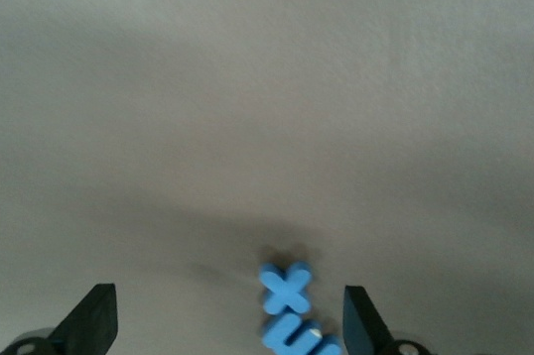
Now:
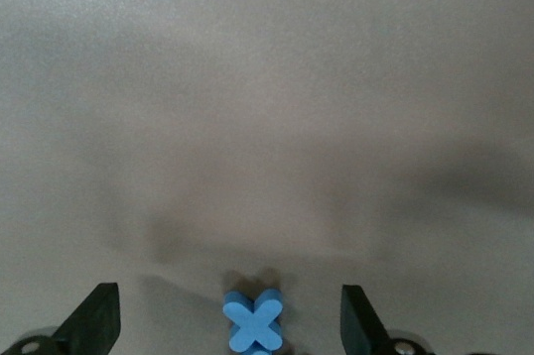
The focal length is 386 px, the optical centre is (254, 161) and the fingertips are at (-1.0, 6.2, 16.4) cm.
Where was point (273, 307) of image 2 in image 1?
[302, 277]
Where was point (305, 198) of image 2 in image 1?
[330, 185]
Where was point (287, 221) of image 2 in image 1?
[314, 204]
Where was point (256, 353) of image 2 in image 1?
[287, 316]
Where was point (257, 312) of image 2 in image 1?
[288, 280]
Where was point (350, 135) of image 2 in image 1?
[370, 131]
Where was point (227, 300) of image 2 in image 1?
[262, 270]
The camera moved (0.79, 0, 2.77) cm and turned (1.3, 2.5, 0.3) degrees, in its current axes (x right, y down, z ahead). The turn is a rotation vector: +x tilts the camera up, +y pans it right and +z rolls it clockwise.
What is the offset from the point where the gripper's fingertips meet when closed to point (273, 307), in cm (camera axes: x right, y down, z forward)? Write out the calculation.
In image 1: (302, 277)
Lens distortion: small
Without the rotation = (302, 277) rotated by (-1.3, -2.5, -0.3) degrees = (286, 286)
Disparity in y = 286 - 307 = -21 px
Pixels from centre = 286 - 161 = 125 px
Depth = (focal length × move down - pixels from centre × move ahead) / disparity = (386 × 0 - 125 × 2.77) / (-21) = (0 - 346.25) / (-21) = -346.25 / (-21) = 16.5 cm
Right of the camera = (x - centre x) × depth / focal length = (273 - 254) × 16.5 / 386 = 0.8 cm
Down from the camera = (y - centre y) × depth / focal length = (307 - 161) × 16.5 / 386 = 6.2 cm
From the fingertips = (right, down, depth) - fingertips = (0.8, 6.2, 16.5) - (-1.0, 6.2, 16.4) = (1.8, 0.0, 0.1) cm
Would closing now pinch that exact spot? yes
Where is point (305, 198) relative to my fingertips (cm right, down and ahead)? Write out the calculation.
In image 1: (330, 185)
Lens distortion: small
Without the rotation = (330, 185) rotated by (-1.3, -2.5, -0.3) degrees = (313, 193)
Disparity in x = 313 - 305 = 8 px, too small to triangulate
Depth ≈ 15.4 cm
Right of the camera = (x - centre x) × depth / focal length = (305 - 254) × 15.4 / 386 = 2.0 cm
Down from the camera = (y - centre y) × depth / focal length = (198 - 161) × 15.4 / 386 = 1.5 cm
From the fingertips = (right, down, depth) - fingertips = (2.0, 1.5, 15.4) - (-1.0, 6.2, 16.4) = (3.0, -4.7, -1.0) cm
Would closing now pinch that exact spot? no
